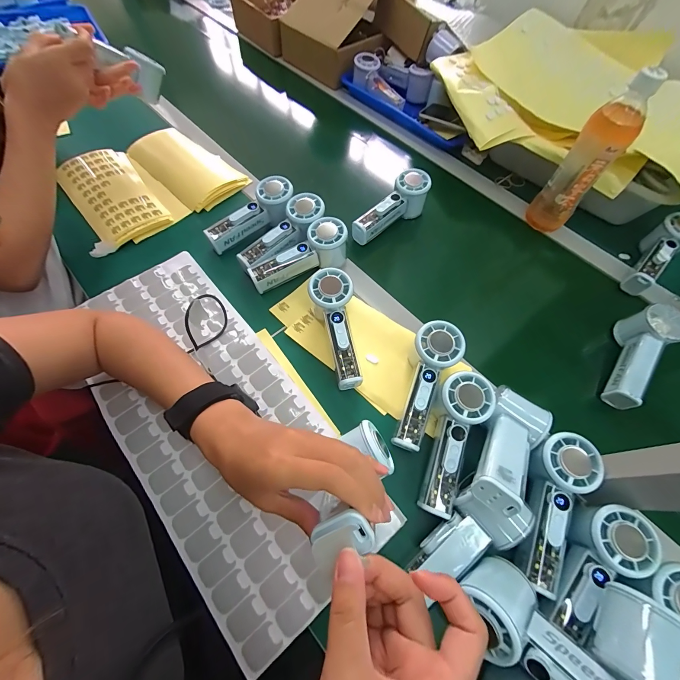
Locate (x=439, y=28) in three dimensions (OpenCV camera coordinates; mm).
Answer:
(201, -631, 635)

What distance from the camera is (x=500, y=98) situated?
0.540m

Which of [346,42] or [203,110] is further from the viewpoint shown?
[203,110]

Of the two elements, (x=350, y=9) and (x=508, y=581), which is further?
(x=350, y=9)

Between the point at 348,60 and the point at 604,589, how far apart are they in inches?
37.41

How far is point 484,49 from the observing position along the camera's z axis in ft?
2.045

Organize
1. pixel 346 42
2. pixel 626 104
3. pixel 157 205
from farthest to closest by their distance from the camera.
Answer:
pixel 346 42 → pixel 157 205 → pixel 626 104

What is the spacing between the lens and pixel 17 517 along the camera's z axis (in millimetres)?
200

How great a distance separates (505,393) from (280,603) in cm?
32.0

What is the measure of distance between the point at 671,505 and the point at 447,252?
87.1cm

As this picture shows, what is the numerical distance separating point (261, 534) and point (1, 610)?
0.634ft

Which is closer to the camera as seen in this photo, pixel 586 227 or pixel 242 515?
pixel 242 515

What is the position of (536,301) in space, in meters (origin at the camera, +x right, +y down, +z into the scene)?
(0.614, -0.121, 0.982)

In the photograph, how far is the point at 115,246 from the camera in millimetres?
491

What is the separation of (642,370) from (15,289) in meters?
0.825

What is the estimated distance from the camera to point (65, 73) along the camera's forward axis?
38.9cm

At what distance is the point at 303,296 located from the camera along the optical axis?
18.46 inches

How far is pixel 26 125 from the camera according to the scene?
1.317 feet

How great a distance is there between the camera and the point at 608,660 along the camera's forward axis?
240 mm

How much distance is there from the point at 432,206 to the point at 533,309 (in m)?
0.457

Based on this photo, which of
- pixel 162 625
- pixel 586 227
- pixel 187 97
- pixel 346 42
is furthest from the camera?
pixel 187 97

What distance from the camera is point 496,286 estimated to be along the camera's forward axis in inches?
40.83

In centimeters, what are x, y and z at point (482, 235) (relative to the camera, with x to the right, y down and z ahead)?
(43.4, -31.8, 95.9)
